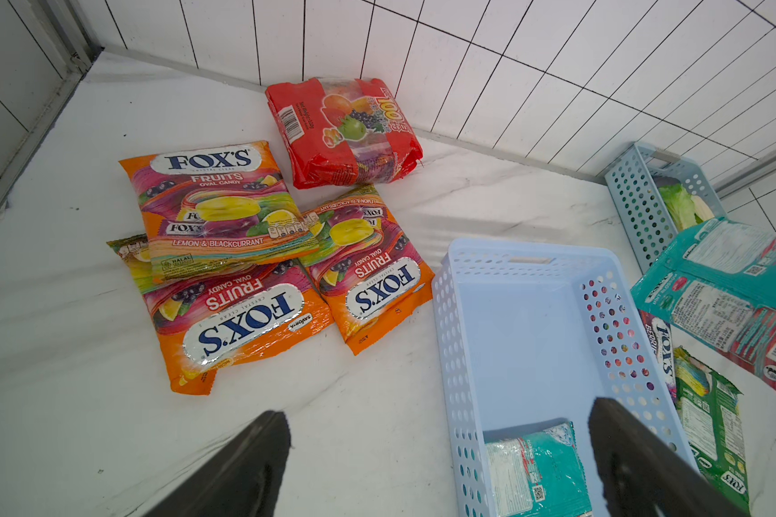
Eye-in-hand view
**Question:** Is the basket located at <530, 361> closer to the image's left edge than to its right edge?
**Answer:** no

**Question:** Going to the marble located at <91, 439> and then back again, does the gripper move leftward first, in the camera's view?
**Answer:** yes

